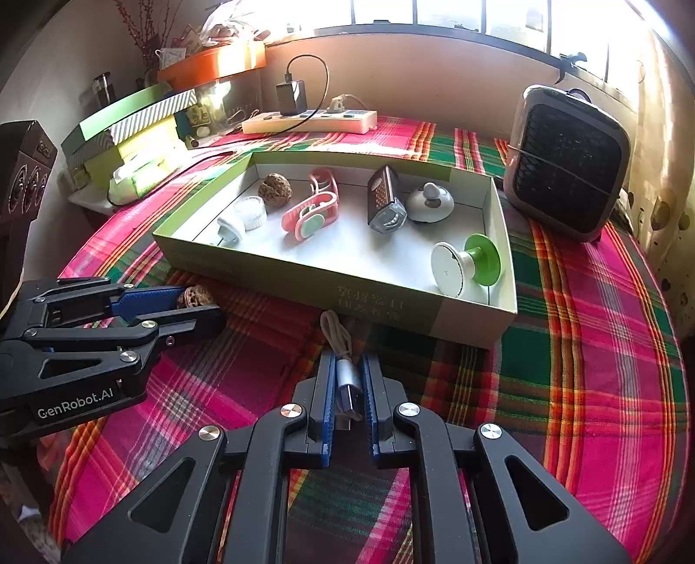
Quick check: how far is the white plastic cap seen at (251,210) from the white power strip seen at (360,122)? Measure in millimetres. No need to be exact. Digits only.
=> 267
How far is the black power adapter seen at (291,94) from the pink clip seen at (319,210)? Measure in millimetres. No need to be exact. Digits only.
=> 346
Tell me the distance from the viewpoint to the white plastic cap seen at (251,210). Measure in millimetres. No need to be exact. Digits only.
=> 199
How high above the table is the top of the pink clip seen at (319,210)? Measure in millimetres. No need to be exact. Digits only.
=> 20
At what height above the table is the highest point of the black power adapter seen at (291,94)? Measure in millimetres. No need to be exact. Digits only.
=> 91
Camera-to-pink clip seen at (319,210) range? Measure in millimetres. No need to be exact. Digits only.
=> 190
